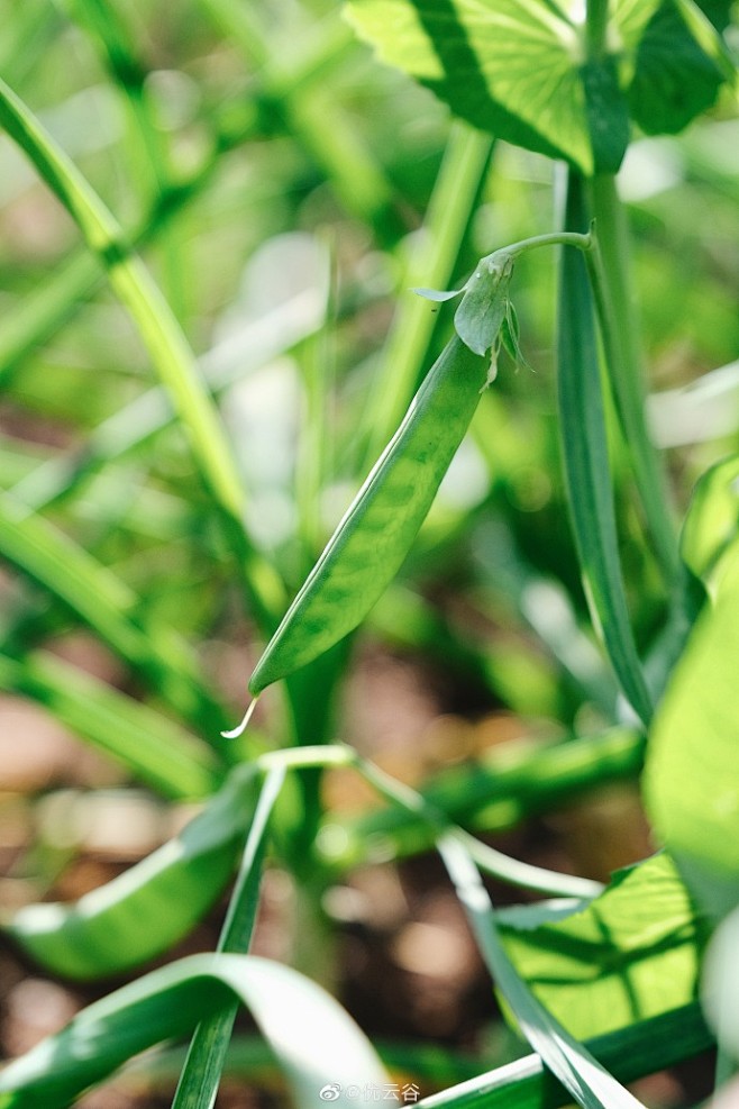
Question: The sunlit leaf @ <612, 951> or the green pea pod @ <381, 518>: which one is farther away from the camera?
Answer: The sunlit leaf

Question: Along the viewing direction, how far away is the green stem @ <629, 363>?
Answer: 27.7 centimeters

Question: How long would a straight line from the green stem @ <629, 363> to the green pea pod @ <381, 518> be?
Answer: 7.1 centimeters

